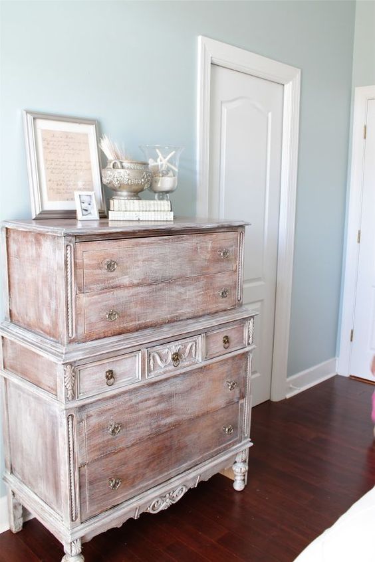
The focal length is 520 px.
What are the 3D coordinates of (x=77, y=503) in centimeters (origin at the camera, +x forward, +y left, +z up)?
(183, 39, -78)

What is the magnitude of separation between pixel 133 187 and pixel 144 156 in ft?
1.01

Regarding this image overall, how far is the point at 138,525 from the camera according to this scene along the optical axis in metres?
2.28

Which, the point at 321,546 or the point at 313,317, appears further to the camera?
the point at 313,317

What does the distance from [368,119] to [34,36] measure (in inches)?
106

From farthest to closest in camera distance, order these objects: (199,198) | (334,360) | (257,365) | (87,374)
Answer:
(334,360)
(257,365)
(199,198)
(87,374)

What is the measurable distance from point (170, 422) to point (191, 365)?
25 cm

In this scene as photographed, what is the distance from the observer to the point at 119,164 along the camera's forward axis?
212 cm

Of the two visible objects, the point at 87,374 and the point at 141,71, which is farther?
the point at 141,71

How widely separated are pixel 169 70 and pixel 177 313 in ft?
4.13

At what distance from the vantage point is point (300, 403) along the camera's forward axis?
3.62 metres

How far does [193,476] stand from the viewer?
225 centimetres

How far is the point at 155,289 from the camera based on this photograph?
6.57 feet

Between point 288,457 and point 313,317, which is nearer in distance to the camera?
point 288,457

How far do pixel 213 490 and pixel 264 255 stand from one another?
4.99 feet

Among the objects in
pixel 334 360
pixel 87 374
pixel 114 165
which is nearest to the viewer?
pixel 87 374

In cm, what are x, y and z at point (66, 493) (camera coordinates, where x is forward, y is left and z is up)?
(180, 42, -73)

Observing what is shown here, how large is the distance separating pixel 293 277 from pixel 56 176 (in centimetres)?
203

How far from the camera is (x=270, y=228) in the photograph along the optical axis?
3.44 metres

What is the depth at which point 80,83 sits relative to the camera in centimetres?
223

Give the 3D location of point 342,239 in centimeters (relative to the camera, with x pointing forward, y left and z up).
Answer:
(413, -122, 33)

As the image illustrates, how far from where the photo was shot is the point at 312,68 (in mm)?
3543

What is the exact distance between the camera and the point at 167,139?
2.62 metres
